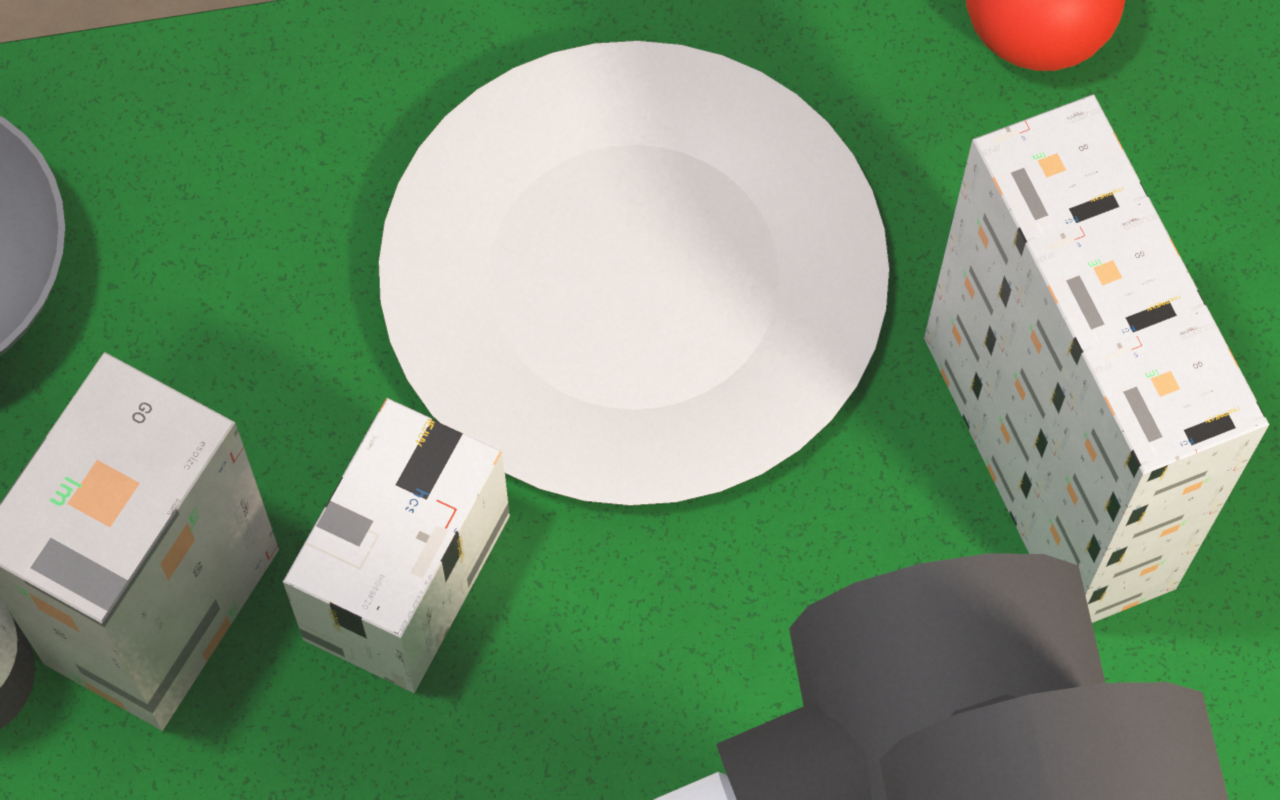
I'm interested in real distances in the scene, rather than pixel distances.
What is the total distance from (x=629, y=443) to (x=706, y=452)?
3.5cm

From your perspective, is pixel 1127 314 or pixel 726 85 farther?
pixel 726 85

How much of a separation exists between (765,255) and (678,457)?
112mm

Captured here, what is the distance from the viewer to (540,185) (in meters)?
1.342

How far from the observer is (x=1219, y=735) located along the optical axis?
1.248 metres

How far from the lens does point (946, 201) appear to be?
4.411 feet

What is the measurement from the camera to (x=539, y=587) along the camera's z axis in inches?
50.07

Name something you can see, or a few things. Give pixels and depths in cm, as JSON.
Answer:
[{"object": "plate", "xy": [634, 272], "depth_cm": 132.5}]

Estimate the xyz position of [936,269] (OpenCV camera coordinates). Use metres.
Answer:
(0.138, -0.061, 1.331)

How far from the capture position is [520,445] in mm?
1284

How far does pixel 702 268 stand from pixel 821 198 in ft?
0.213

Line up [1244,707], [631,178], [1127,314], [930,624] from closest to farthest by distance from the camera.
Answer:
[930,624] < [1127,314] < [1244,707] < [631,178]

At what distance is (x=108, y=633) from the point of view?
43.89 inches

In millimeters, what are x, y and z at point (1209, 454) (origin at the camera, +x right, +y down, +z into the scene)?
(218, 21, 1092)

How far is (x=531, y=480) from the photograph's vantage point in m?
1.275

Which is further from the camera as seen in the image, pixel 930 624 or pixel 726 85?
pixel 726 85

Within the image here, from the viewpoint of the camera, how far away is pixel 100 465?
3.694ft

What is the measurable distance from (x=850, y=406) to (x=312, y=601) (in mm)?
271
